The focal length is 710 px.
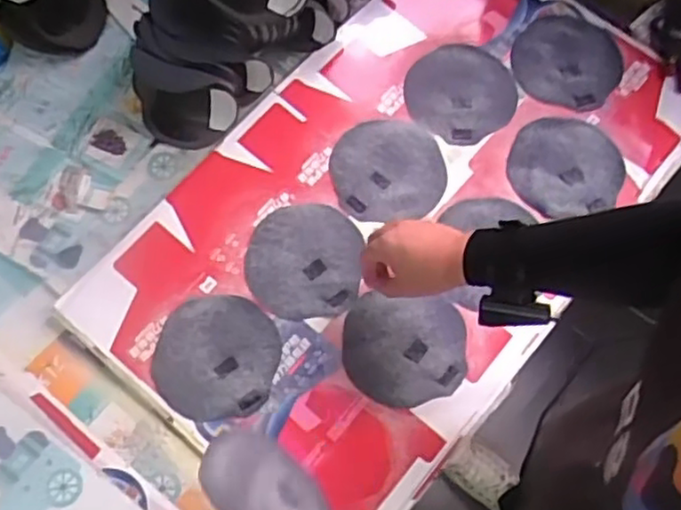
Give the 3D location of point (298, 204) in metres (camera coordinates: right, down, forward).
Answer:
(-0.056, -0.066, 0.935)

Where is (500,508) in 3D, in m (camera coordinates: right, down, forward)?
(0.350, 0.554, 1.548)

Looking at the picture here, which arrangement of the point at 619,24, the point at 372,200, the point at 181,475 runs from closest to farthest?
the point at 181,475 → the point at 372,200 → the point at 619,24

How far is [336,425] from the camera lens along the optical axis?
831 millimetres

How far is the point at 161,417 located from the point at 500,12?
0.78 m

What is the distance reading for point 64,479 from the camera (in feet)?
2.65

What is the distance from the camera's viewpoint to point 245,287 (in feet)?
2.92

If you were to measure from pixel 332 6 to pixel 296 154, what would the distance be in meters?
0.23

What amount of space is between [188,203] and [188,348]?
193 millimetres

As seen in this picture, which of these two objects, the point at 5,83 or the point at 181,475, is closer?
the point at 181,475

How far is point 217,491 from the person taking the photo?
633 millimetres

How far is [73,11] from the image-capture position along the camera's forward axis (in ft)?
3.52

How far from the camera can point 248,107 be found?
98.1 cm

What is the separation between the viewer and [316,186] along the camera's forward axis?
0.95 meters

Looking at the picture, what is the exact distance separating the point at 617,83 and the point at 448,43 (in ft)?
0.84

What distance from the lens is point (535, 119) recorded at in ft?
3.29

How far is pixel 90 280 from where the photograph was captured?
34.52 inches

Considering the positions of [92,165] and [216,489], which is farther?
[92,165]

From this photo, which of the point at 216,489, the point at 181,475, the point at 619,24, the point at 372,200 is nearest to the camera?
the point at 216,489

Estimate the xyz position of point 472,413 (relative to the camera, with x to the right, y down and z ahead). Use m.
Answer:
(0.157, 0.189, 0.844)

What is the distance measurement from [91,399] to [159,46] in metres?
0.47

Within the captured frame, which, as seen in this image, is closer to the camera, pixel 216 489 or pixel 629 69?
pixel 216 489

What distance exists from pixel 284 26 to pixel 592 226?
0.51 metres
